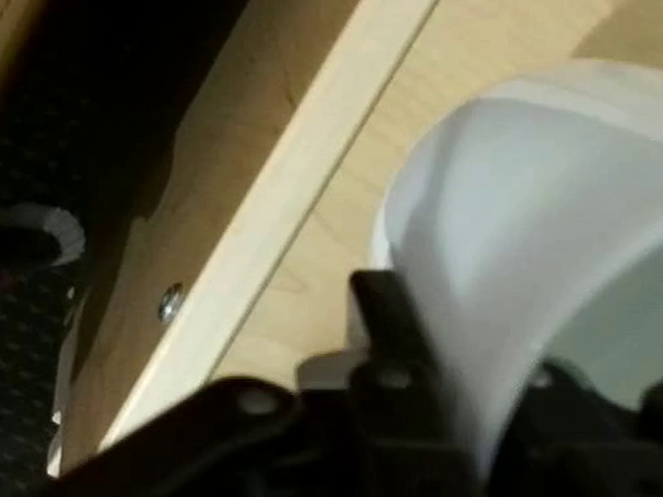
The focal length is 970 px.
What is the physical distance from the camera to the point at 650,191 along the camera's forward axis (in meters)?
0.128

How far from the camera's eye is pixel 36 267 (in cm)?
34.3

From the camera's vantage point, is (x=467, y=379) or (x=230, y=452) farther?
(x=467, y=379)

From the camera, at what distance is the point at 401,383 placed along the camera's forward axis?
128 mm

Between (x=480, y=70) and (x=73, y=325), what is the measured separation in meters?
0.256

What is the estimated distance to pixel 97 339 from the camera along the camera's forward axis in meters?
0.381

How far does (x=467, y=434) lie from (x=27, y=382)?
1.005m

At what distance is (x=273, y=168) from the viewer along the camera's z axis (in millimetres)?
280

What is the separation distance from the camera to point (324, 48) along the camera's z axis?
0.922 feet

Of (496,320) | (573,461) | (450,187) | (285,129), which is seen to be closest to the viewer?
(573,461)

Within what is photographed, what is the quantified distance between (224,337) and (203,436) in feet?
0.591

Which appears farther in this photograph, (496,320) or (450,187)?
(450,187)

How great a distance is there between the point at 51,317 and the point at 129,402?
2.580ft

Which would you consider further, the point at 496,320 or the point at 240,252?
the point at 240,252

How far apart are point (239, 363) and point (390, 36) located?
0.107 metres

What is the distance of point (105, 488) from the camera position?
0.102 metres

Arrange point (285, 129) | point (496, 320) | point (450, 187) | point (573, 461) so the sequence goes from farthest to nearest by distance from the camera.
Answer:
1. point (285, 129)
2. point (450, 187)
3. point (496, 320)
4. point (573, 461)

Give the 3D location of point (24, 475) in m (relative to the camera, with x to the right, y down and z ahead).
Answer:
(-0.353, 0.261, 1.096)

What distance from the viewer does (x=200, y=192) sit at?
1.096 feet

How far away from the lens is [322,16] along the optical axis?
0.297 m

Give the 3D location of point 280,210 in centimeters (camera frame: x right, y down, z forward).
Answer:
(-1.5, -1.1, 28.4)

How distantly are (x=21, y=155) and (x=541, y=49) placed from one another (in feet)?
2.578

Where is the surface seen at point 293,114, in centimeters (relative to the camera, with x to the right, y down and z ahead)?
(-1.1, -3.8, 27.8)
